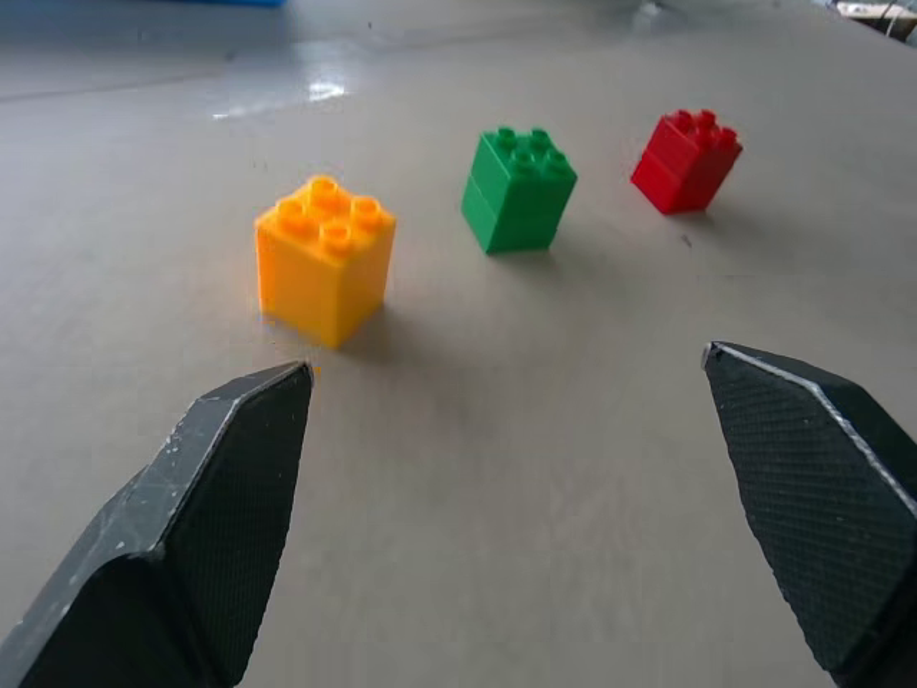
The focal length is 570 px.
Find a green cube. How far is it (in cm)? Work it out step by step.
Location: (520, 179)
Edges: (502, 249), (536, 129)
Size in pixels = √((536 - 502)² + (249 - 129)²) = 125 px
Real size ≈ 4.8 cm
Depth = focal length × real size / size in pixels = 570 × 4.8 / 125 = 21.9 cm
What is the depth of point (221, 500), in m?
0.067
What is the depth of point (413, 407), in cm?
17.0
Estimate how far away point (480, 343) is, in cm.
19.4
